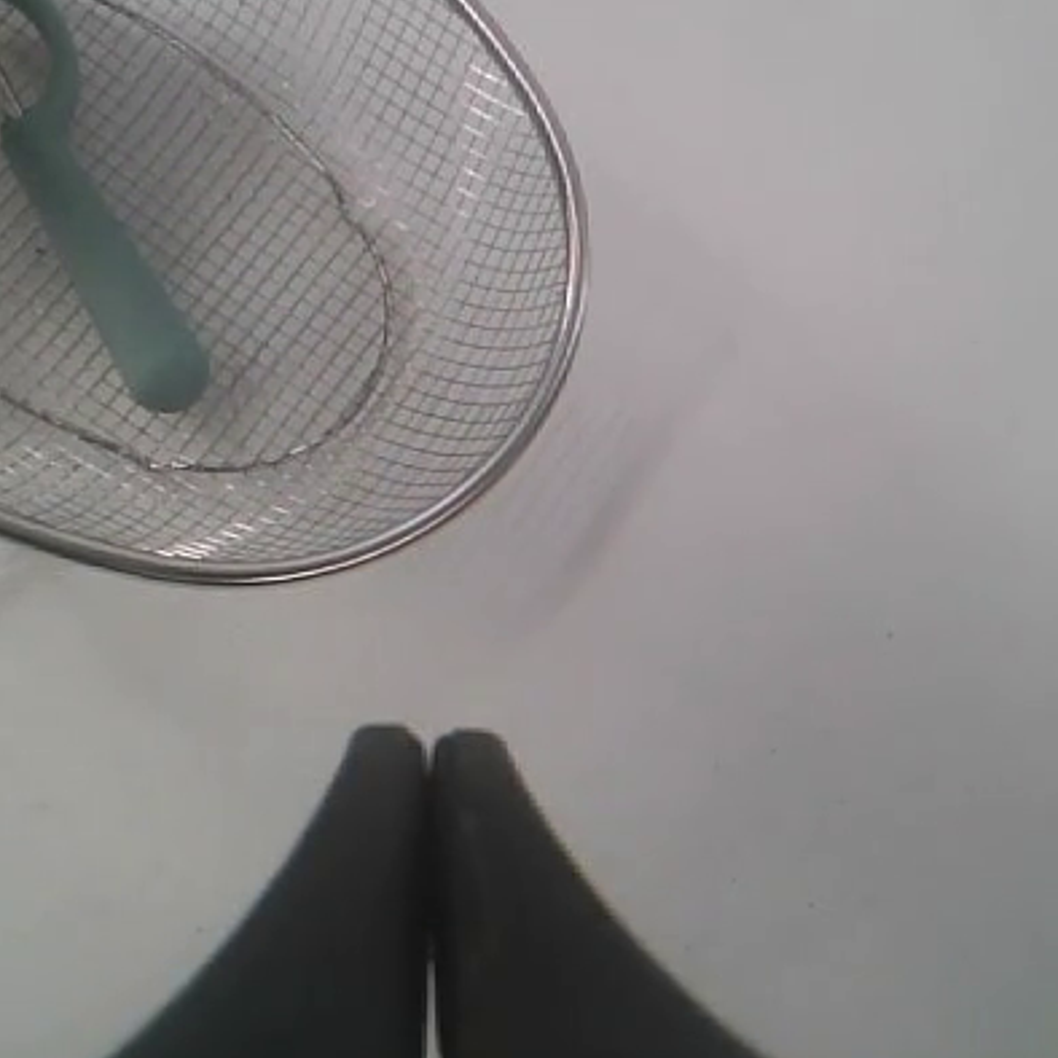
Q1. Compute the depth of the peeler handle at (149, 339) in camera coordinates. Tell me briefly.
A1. The peeler handle at (149, 339) lies at roughly 37.9 centimeters from the camera.

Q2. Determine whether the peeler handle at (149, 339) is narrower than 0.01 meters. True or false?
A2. False.

